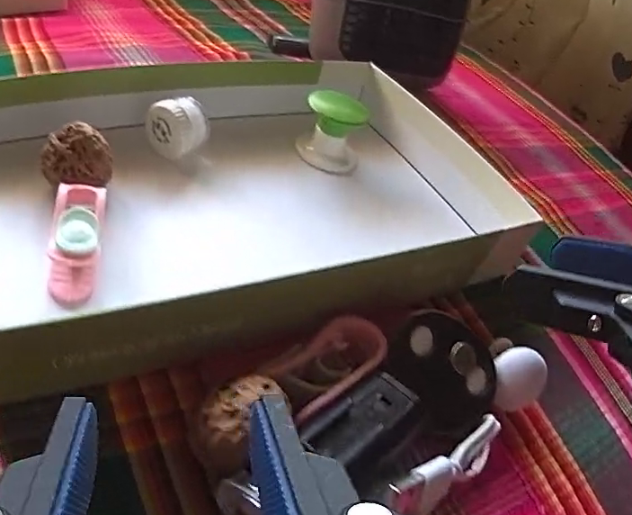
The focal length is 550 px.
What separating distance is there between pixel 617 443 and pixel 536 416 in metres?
0.049

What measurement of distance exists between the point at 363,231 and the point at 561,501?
0.146 meters

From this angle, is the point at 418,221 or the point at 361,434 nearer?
the point at 361,434

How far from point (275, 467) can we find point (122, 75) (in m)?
0.212

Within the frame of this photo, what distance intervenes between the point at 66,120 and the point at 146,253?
0.090 meters

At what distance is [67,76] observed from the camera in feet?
0.740

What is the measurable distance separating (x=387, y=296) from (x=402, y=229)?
0.063m

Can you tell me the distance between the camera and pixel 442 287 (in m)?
0.233

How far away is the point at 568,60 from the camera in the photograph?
801 millimetres

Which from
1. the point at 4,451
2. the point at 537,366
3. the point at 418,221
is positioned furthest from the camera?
the point at 418,221

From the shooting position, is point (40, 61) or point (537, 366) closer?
point (537, 366)

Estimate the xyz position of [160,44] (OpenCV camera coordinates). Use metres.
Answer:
(-0.103, -0.151, 0.359)

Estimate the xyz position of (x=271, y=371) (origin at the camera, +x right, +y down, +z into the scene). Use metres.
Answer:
(-0.013, 0.034, 0.165)

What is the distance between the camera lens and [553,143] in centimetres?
43.4

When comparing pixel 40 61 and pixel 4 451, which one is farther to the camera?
pixel 40 61

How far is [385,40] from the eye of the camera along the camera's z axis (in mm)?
366

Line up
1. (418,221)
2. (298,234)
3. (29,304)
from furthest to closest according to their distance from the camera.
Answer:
(418,221) → (298,234) → (29,304)

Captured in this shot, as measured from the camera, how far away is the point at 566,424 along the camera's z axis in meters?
0.210

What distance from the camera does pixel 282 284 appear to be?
6.60 inches

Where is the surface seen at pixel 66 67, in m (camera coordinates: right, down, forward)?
(-0.145, -0.117, 0.296)

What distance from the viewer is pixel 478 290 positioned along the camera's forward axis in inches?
9.93

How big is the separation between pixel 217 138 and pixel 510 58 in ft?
2.243

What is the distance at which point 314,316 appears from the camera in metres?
0.191
